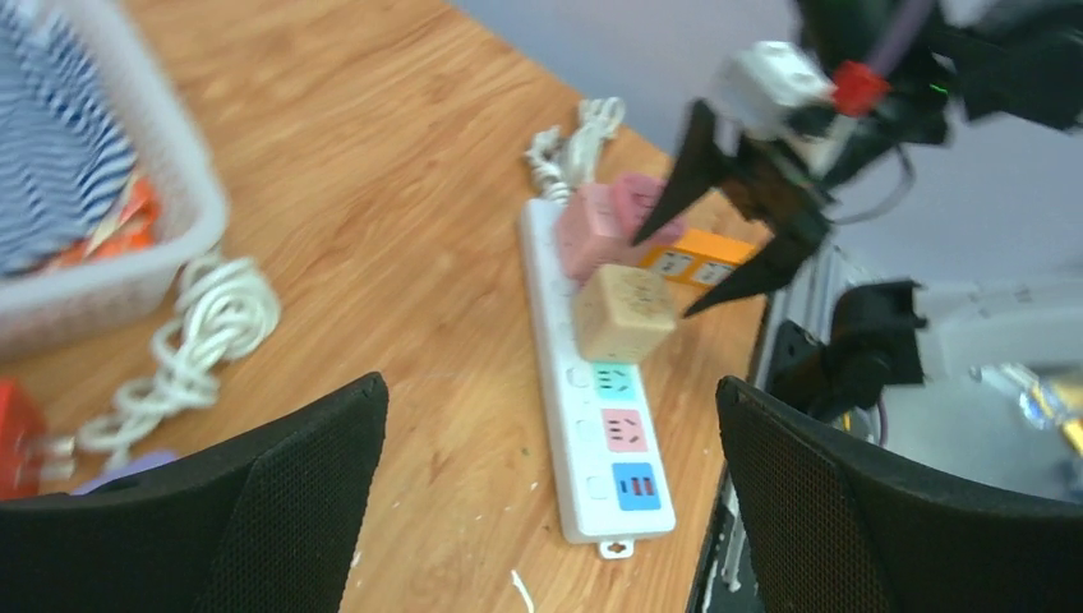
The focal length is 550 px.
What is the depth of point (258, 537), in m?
0.08
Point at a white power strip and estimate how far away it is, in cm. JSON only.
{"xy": [614, 501], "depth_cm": 37.8}
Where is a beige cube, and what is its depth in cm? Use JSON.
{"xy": [622, 305], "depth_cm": 40.0}
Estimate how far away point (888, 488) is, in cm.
7.3
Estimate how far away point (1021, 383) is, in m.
0.75
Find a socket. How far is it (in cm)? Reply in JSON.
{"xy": [626, 437], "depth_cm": 41.0}
